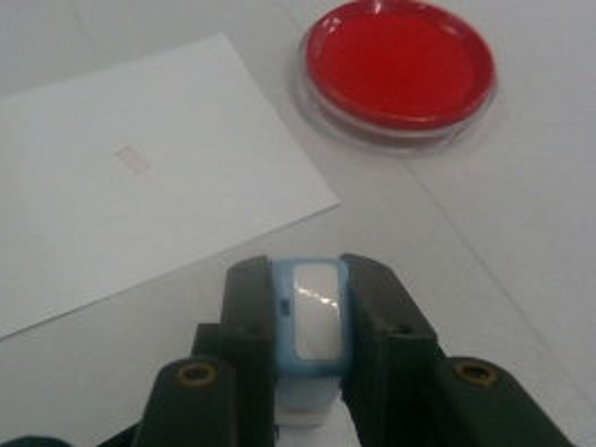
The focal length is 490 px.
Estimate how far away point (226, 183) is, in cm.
18.2
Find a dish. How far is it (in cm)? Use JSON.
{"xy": [399, 70], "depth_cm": 19.5}
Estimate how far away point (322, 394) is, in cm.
9.5
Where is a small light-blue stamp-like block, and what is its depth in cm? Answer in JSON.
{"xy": [309, 326], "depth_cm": 9.0}
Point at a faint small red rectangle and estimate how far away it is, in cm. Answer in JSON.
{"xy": [133, 160], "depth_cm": 18.6}
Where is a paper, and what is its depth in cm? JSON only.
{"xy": [84, 180], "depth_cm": 18.1}
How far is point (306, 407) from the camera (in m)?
0.10
